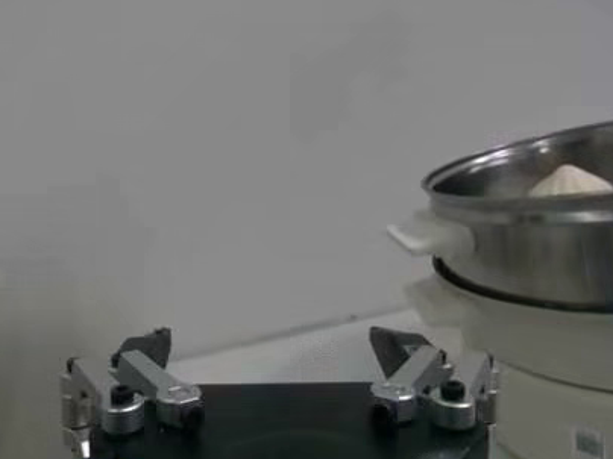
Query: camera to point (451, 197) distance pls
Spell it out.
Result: Fifteen inches.
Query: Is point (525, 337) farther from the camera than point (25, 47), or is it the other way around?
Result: Point (25, 47).
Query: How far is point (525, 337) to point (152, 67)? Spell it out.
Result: Twenty-one inches.
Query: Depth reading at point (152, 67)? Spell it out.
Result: Twenty-five inches.
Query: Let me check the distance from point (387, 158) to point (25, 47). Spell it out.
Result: Twenty inches.
